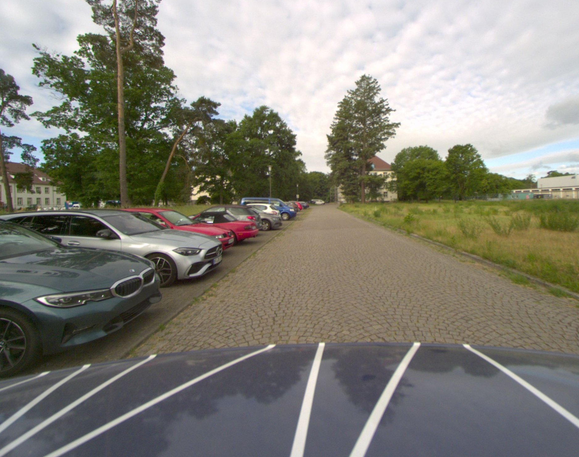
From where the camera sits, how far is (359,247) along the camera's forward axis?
9296mm

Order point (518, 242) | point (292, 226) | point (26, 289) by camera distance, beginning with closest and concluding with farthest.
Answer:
1. point (26, 289)
2. point (518, 242)
3. point (292, 226)

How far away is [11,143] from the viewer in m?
46.6

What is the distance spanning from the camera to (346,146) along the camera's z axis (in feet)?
193

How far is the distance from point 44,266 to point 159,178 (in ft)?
163

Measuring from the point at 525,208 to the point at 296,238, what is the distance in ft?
72.5

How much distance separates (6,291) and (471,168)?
5825 cm

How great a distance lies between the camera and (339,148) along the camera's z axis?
204 ft

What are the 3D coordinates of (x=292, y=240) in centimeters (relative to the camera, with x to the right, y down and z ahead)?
(26, 50, 1220)

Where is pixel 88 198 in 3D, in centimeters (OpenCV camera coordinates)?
(-4286, -681, 6690)

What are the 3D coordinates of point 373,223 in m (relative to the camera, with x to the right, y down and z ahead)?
(5.97, -0.36, 18.99)

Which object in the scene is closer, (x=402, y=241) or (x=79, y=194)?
(x=402, y=241)

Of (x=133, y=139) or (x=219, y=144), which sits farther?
(x=219, y=144)

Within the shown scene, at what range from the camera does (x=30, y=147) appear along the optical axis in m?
46.5

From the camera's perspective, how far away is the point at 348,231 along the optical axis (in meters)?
13.9

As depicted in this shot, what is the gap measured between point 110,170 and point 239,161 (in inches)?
937

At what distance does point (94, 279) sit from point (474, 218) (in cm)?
2043

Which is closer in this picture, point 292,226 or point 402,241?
point 402,241

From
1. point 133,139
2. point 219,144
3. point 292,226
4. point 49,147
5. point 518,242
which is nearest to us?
point 518,242

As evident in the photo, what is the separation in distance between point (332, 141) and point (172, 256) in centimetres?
6151

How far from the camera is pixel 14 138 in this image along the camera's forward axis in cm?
4590

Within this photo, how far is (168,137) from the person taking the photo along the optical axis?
175 feet

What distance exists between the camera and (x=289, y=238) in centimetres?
1305
